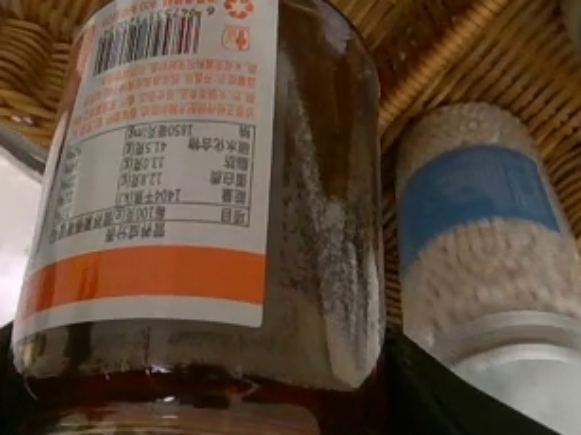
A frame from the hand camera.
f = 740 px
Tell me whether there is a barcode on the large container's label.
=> Yes, there is a barcode on the label.
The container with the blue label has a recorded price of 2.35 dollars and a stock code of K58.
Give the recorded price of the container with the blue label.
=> 2.35 dollars
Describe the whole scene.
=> A large clear container with dark brown contents and a white and orange label fills the left side. To its right is a smaller container of pale, grainy contents with a blue label. Woven wicker is visible behind them.
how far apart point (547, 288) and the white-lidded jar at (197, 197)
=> 13.7 cm
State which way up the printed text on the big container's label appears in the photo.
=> Upside down
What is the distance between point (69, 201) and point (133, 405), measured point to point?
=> 3.5 cm
